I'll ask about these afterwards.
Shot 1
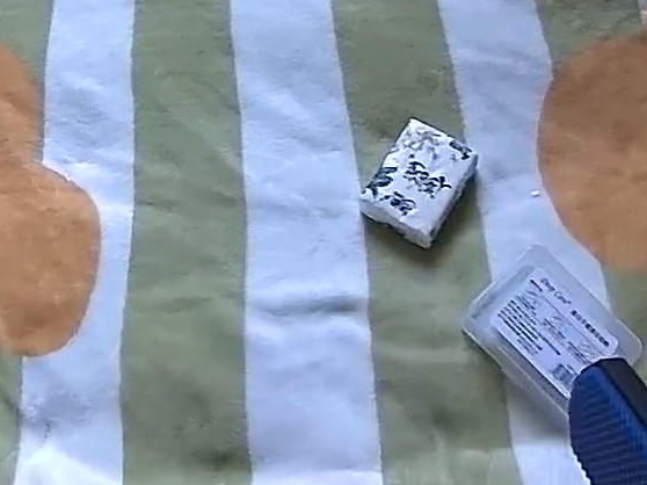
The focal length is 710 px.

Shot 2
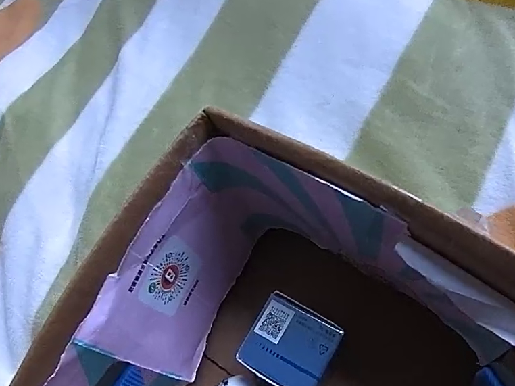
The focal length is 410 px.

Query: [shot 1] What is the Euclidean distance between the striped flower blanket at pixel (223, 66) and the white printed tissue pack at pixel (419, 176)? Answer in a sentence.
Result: The striped flower blanket at pixel (223, 66) and the white printed tissue pack at pixel (419, 176) sit about 15.4 centimetres from each other.
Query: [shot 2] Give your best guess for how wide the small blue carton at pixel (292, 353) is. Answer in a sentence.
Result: The small blue carton at pixel (292, 353) is roughly 3.8 centimetres across.
